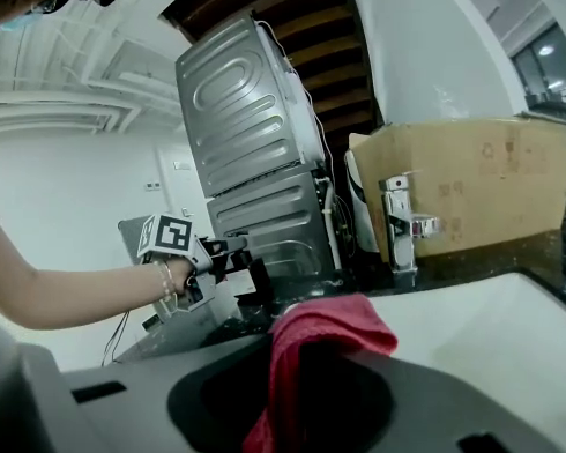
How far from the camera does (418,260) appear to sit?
295 millimetres

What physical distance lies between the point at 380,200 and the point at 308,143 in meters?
0.347

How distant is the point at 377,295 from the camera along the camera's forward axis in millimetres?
247

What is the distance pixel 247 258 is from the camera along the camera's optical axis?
355 millimetres

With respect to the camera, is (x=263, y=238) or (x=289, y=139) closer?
(x=289, y=139)

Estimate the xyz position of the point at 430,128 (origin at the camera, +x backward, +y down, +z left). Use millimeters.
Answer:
(-240, -184, -257)

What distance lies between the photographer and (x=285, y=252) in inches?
27.30

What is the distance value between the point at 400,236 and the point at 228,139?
2.301 ft

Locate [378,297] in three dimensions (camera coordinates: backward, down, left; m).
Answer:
(-0.243, 0.112, -0.155)

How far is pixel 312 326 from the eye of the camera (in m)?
0.086

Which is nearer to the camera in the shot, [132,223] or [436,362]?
[436,362]

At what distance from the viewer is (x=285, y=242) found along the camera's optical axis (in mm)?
685

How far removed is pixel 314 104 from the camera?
1.757m

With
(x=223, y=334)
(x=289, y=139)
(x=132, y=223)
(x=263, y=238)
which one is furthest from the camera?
(x=132, y=223)

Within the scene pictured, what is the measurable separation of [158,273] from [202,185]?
636 mm

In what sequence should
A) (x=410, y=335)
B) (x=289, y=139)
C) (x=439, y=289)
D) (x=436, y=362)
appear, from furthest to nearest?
(x=289, y=139)
(x=439, y=289)
(x=410, y=335)
(x=436, y=362)

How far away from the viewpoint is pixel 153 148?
2001 mm

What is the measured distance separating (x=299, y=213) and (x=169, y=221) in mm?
465

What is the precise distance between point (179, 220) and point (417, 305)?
383 millimetres

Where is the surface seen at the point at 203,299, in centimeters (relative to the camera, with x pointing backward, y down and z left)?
(-25.4, 11.7, 13.0)

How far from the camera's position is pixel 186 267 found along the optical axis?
24.8 cm

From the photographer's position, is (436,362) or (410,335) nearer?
(436,362)

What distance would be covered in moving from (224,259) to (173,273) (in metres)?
0.101
